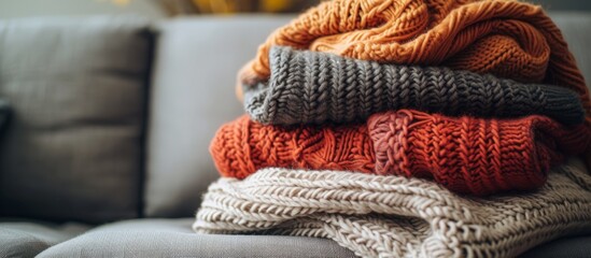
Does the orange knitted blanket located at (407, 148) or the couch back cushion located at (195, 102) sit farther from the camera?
the couch back cushion
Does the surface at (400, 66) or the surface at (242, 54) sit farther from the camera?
the surface at (242, 54)
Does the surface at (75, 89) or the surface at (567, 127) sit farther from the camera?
the surface at (75, 89)
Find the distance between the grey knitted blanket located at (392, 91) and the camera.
857 mm
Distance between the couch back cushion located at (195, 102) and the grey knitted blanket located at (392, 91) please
483 mm
